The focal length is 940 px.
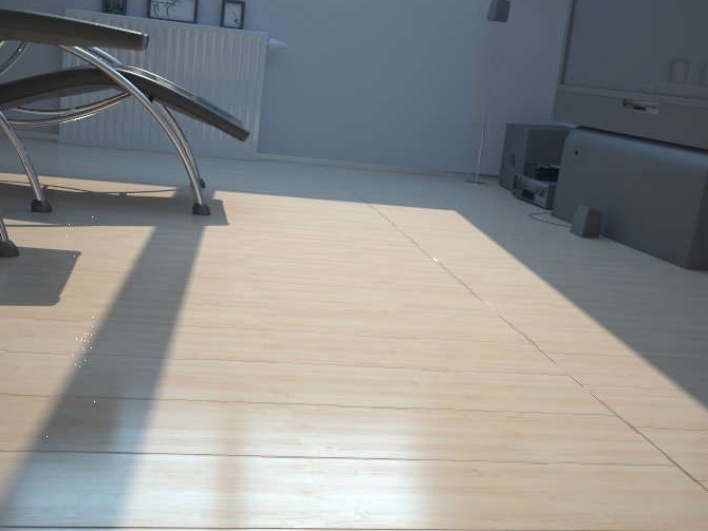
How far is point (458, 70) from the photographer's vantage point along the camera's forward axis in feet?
20.2

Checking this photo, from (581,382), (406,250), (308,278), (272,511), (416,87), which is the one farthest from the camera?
(416,87)

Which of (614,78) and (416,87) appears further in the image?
(416,87)

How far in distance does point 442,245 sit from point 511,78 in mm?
2828

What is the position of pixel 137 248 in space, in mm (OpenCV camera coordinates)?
(-708, -56, 3085)

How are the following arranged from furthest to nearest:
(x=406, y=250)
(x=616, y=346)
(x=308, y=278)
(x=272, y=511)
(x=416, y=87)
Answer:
1. (x=416, y=87)
2. (x=406, y=250)
3. (x=308, y=278)
4. (x=616, y=346)
5. (x=272, y=511)

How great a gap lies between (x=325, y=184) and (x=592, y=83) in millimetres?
1529

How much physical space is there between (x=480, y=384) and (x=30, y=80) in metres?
2.40

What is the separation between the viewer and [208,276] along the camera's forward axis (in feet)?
9.26

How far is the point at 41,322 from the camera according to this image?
7.22ft

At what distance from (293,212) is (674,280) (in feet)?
5.34

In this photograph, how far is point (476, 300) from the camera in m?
2.90

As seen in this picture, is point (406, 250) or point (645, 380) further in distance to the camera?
point (406, 250)

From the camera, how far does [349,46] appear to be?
599cm

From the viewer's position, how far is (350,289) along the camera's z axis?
112 inches

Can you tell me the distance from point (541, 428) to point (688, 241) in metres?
2.24

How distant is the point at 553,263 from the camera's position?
364cm

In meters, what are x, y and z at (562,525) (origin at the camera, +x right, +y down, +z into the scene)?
(0.33, 0.41, 1.47)

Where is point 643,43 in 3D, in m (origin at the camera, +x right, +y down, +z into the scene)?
(1.34, -1.03, 4.31)

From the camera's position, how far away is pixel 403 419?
6.05 feet

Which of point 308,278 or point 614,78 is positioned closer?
point 308,278

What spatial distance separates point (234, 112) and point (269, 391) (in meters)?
4.15

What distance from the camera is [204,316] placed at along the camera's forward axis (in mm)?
2401
